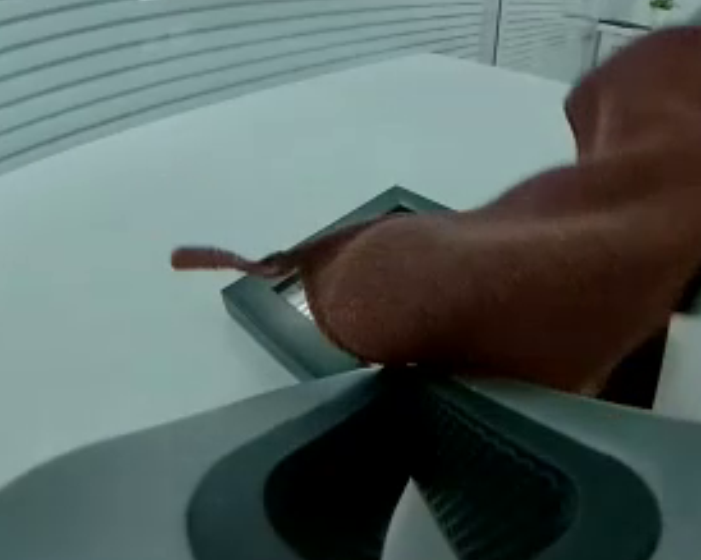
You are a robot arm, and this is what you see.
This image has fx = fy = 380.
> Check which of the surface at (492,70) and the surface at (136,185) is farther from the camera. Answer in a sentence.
As for the surface at (492,70) and the surface at (136,185), the farther away is the surface at (492,70).
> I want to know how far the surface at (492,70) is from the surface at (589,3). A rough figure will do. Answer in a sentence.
The segment joining the surface at (492,70) and the surface at (589,3) has a length of 114 cm.
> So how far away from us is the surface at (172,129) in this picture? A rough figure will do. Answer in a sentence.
Seen from the camera, the surface at (172,129) lies at a depth of 32 cm.
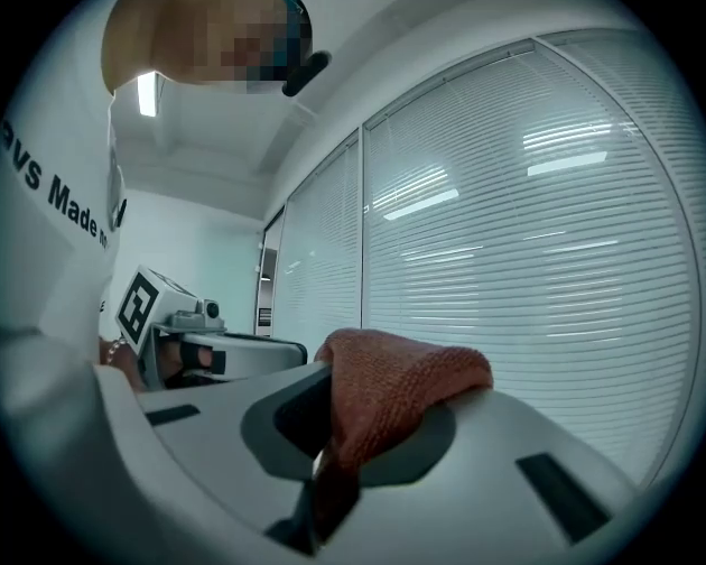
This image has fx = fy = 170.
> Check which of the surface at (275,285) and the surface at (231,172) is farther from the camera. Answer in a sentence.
As for the surface at (275,285) and the surface at (231,172), the farther away is the surface at (231,172).
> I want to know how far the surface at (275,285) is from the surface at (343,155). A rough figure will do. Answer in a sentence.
The segment joining the surface at (275,285) and the surface at (343,155) has a length of 120 cm.
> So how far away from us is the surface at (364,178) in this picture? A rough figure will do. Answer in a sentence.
Seen from the camera, the surface at (364,178) lies at a depth of 76 cm.
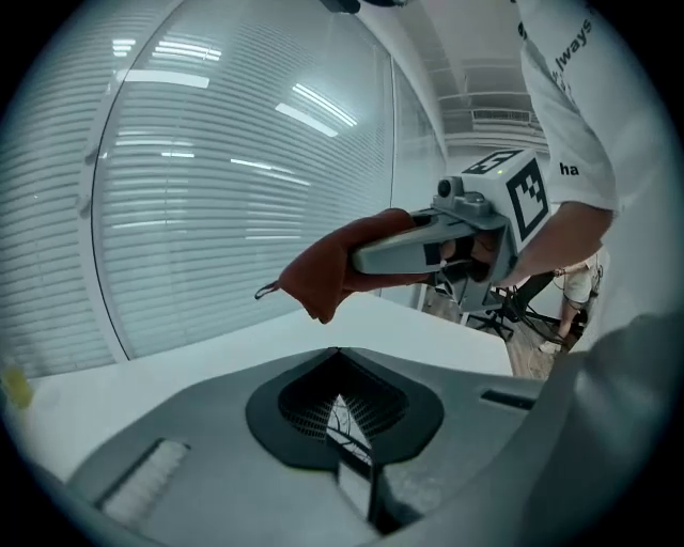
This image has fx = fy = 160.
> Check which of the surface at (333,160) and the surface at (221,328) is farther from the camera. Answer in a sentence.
As for the surface at (333,160) and the surface at (221,328), the farther away is the surface at (333,160).
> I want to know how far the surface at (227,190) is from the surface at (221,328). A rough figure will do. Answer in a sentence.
The segment joining the surface at (227,190) and the surface at (221,328) has a length of 34 cm.
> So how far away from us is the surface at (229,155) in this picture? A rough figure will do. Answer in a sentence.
Seen from the camera, the surface at (229,155) lies at a depth of 28 cm.
